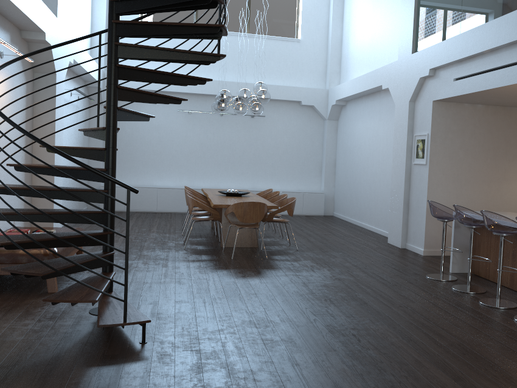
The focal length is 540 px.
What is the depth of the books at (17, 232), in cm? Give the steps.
Endpoints: (5, 231), (30, 231)
Real span ≈ 29.7 cm
Apparent span = 30 − 5 = 25 px
Depth = focal length × real span ÷ apparent span = 540 × 29.7 ÷ 25 = 641.5 cm
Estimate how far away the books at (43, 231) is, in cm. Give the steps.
Endpoints: (32, 231), (55, 230)
Real span ≈ 27.3 cm
Apparent span = √((55 − 32)² + (231 − 230)²) = 23 px
Depth = focal length × real span ÷ apparent span = 540 × 27.3 ÷ 23 = 641.0 cm
